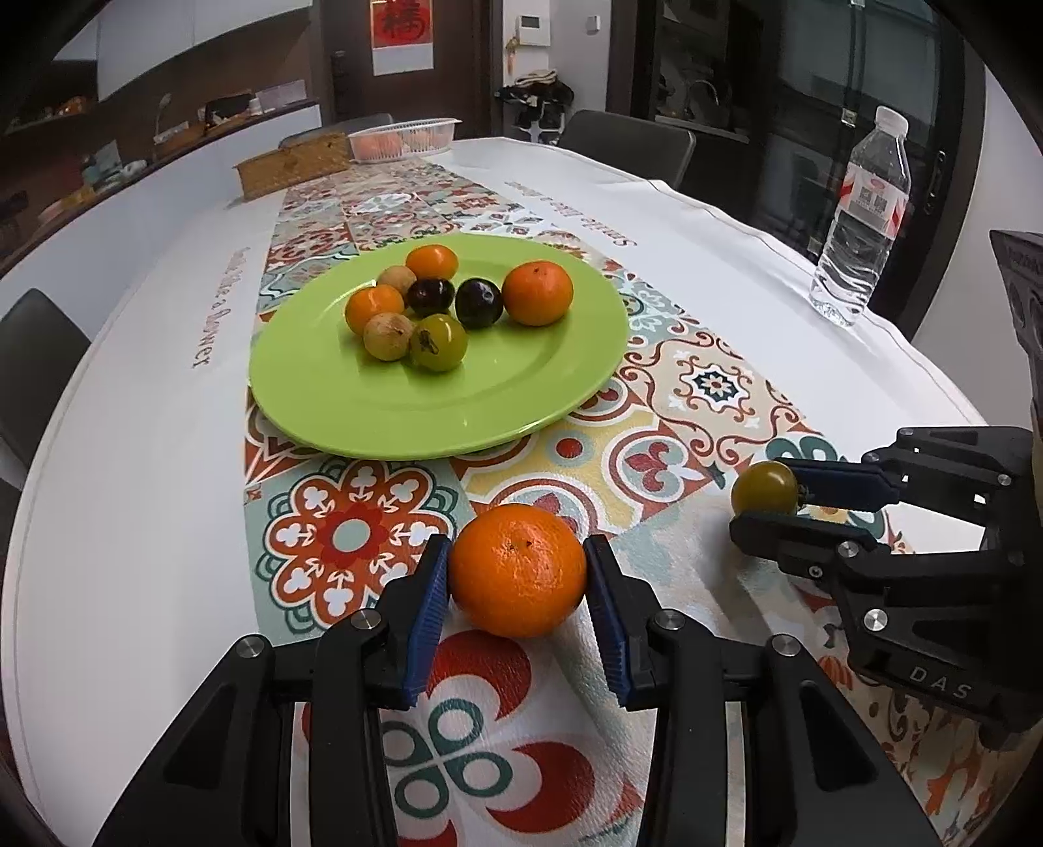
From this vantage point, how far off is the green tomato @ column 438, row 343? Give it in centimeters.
Maybe 18.4cm.
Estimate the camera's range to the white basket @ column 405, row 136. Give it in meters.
Its depth is about 0.647m.
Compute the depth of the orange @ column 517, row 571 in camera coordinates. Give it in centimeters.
Roughly 9.9cm from the viewpoint.
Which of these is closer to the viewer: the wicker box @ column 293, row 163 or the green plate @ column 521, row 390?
Looks like the green plate.
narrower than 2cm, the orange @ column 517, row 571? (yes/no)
No.
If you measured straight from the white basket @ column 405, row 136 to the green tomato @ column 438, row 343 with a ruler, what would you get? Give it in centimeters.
~78.8cm
